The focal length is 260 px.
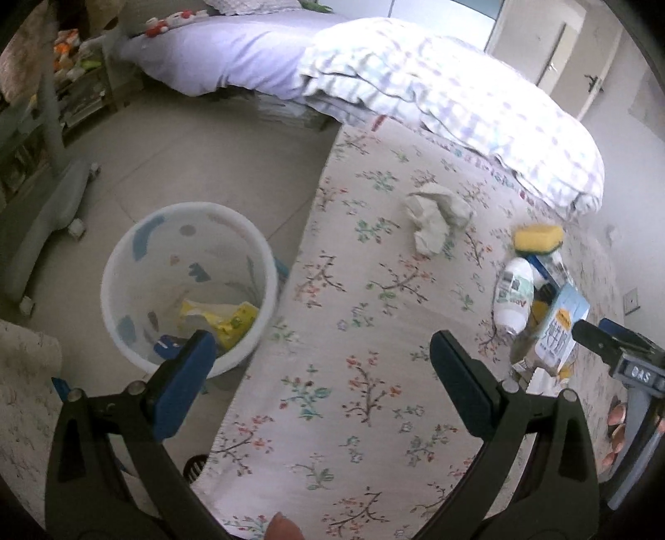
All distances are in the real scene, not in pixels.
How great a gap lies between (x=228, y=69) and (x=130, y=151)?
50.4cm

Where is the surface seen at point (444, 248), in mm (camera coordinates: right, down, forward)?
(139, -14, 267)

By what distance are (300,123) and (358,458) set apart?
3.181 ft

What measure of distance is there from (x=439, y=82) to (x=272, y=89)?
436mm

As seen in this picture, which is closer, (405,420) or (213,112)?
(405,420)

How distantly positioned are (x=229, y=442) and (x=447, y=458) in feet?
0.607

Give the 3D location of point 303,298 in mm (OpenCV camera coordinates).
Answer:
(-16, 32, 218)

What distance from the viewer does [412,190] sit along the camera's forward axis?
30.6 cm

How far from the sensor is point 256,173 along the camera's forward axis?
71.9cm

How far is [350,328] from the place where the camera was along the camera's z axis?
20.6cm

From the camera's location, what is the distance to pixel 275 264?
23.8 cm

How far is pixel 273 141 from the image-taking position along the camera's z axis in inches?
31.85

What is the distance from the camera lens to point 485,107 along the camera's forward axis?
1.045 ft

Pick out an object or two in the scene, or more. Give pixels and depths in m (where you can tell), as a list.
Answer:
- floral-covered bed (374,374): 0.189 m
- checked duvet (449,99): 0.341 m
- floor drain (195,465)
- crumpled tissue (437,214): 0.248 m
- white bin (187,286): 0.356 m

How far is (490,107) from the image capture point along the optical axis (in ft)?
1.033

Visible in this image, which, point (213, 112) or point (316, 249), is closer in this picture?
point (316, 249)

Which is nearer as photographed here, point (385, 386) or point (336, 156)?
point (385, 386)

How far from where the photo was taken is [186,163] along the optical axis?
70.6 cm
